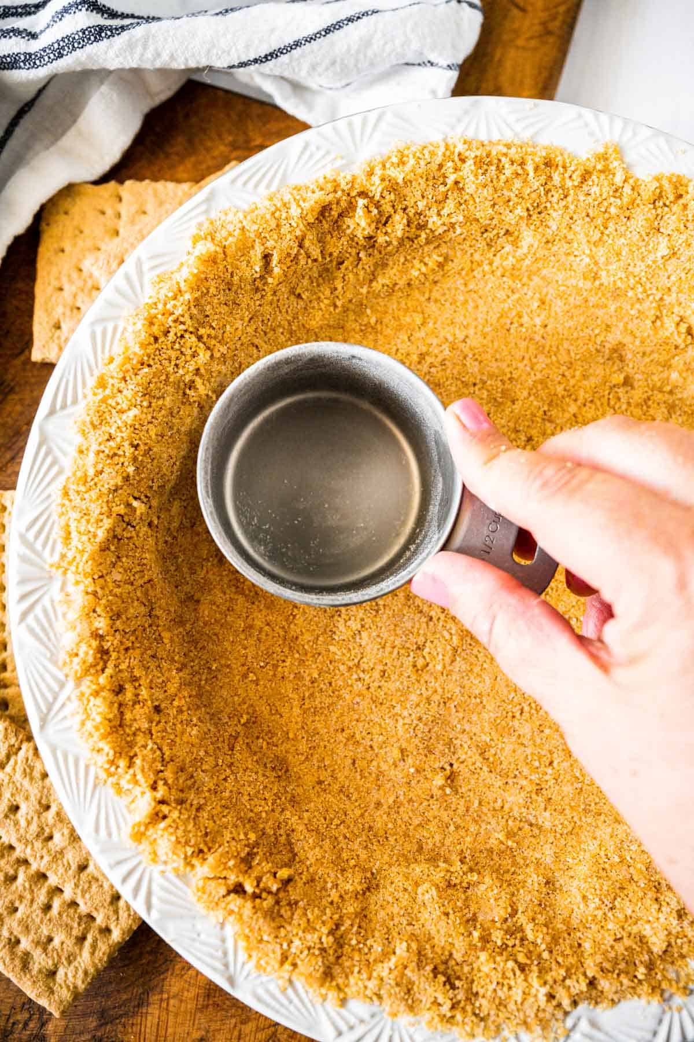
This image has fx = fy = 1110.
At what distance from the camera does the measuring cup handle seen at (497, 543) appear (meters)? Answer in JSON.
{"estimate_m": 0.267}

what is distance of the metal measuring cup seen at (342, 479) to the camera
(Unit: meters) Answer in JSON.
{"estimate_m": 0.304}

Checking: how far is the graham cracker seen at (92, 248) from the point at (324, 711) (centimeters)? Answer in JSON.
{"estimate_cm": 14.5}

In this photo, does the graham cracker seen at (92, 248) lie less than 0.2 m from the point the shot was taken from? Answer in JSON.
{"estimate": false}

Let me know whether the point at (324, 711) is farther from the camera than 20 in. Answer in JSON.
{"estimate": false}

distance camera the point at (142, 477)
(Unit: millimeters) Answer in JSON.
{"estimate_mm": 275}

